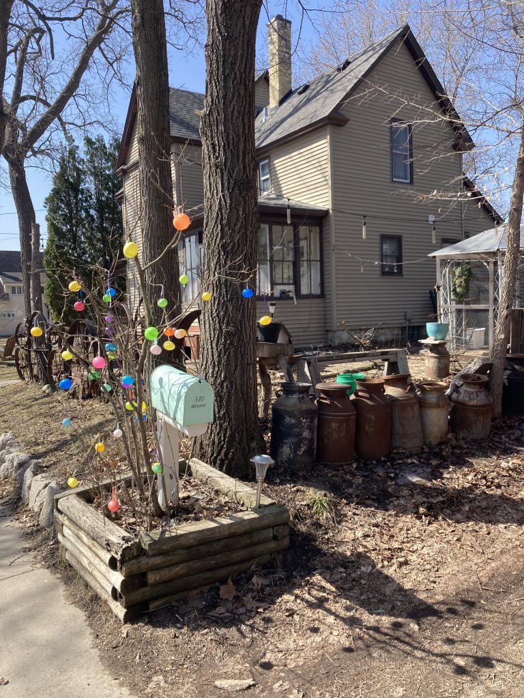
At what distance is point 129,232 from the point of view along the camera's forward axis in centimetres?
356

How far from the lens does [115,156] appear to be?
23609 millimetres

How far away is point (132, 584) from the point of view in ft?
10.2

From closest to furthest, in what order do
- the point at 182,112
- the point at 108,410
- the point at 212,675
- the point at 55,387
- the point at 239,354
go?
the point at 212,675 < the point at 239,354 < the point at 108,410 < the point at 55,387 < the point at 182,112

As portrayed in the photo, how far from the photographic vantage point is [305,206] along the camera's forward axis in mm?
14547

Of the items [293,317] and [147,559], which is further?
[293,317]

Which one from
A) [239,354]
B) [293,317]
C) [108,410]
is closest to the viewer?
[239,354]

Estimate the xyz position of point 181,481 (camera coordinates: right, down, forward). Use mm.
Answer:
(-629, 1041, 4316)

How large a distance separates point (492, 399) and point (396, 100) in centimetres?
1223

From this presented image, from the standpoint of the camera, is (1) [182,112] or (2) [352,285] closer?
(2) [352,285]

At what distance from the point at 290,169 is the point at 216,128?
1175 cm

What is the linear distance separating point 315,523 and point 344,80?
1460cm

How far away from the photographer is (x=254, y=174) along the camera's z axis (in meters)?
4.80

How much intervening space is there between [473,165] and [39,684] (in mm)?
9460

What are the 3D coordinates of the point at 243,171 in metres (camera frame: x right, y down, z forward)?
(-0.16, -1.50, 4.65)

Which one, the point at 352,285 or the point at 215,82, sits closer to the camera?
the point at 215,82

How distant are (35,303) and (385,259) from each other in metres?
9.54

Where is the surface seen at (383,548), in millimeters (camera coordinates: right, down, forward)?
(857, 1413, 3895)

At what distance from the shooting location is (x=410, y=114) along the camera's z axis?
16.3m

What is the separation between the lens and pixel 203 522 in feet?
11.2

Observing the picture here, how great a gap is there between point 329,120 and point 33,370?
944cm

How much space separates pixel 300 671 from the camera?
2715 mm

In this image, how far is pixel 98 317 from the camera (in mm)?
3568
